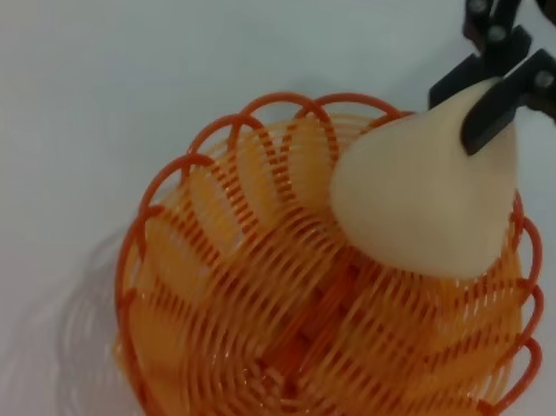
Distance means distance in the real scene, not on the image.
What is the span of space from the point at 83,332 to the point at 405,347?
0.111 m

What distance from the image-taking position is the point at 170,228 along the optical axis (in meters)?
0.275

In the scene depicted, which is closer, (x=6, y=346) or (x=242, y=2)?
(x=6, y=346)

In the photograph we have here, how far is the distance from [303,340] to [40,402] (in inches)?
3.39

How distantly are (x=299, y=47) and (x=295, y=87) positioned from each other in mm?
33

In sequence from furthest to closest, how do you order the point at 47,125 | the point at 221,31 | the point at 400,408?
the point at 221,31 → the point at 47,125 → the point at 400,408

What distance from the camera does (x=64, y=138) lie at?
0.345 metres

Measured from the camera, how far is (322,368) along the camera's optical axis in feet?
0.924

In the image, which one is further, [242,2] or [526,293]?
[242,2]

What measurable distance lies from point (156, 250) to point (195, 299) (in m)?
0.024

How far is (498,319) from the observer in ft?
0.961

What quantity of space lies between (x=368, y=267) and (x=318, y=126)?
0.059 metres

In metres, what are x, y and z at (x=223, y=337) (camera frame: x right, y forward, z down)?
(-0.018, 0.280, 0.043)

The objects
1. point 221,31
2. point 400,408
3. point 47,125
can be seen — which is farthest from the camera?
point 221,31

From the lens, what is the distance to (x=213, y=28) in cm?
42.0

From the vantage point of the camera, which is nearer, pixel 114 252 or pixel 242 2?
pixel 114 252

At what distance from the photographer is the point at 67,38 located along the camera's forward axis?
38.5cm

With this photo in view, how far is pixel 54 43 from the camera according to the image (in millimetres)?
380

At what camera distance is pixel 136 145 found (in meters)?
0.353

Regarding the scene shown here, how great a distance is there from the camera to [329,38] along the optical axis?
443 millimetres

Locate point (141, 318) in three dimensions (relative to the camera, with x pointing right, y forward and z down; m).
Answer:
(-0.041, 0.254, 0.033)

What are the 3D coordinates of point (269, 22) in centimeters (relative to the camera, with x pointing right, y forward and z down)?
(-0.5, 43.7, -9.7)

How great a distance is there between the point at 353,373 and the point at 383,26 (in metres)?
0.242
